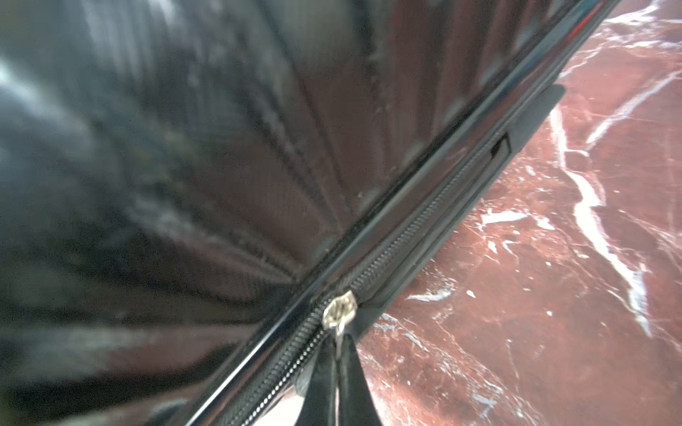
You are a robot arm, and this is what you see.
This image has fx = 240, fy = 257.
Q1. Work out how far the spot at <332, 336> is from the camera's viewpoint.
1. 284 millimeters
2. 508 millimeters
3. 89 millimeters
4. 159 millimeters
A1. 3.

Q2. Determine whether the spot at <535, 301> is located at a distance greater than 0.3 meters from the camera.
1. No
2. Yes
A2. 1.

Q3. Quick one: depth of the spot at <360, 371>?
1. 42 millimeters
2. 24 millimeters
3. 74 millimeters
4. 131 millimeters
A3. 3.

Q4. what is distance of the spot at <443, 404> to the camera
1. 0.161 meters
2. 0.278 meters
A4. 1.

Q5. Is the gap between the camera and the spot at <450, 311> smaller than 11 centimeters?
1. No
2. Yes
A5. 1.

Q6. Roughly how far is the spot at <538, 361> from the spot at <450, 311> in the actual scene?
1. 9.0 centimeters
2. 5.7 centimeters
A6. 2.

